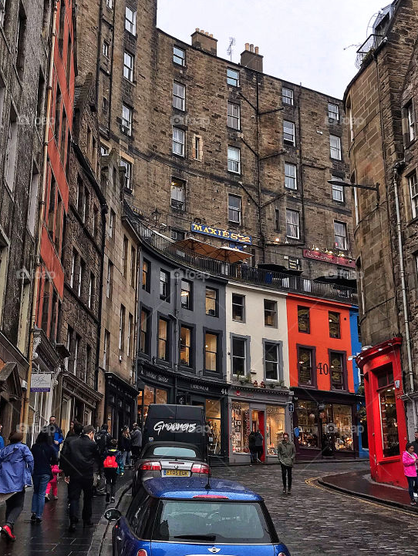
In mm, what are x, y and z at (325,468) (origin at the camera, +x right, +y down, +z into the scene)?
(5555, 9140, 39950)

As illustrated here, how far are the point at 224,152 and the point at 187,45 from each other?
7.86m

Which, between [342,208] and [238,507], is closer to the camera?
[238,507]

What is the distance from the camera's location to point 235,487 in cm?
867

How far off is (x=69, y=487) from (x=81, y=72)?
32.7 metres

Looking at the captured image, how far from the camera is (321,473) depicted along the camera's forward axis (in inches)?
1372

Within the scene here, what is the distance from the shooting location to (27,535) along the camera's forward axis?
13.3 metres

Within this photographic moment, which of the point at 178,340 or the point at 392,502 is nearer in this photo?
the point at 392,502

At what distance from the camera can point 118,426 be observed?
37835 mm

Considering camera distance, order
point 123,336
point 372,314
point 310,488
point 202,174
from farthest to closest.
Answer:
point 202,174 → point 123,336 → point 372,314 → point 310,488

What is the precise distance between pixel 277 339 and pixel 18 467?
37464 mm

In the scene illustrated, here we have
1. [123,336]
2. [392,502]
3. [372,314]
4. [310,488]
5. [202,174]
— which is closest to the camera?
[392,502]

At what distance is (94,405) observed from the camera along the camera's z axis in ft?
110

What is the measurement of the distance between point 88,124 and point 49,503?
787 inches

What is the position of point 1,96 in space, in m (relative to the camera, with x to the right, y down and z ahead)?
(-4.75, -4.15, 18.18)

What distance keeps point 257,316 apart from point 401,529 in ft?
106

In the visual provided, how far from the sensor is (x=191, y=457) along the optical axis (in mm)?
19697

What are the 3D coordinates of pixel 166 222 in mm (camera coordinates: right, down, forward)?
(-2634, -3394, 49726)

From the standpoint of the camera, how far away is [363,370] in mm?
34338

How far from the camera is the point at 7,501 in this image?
1245 cm

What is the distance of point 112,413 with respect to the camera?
3640 cm

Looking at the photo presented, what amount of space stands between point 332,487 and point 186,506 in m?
20.5

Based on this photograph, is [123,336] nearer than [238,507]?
No
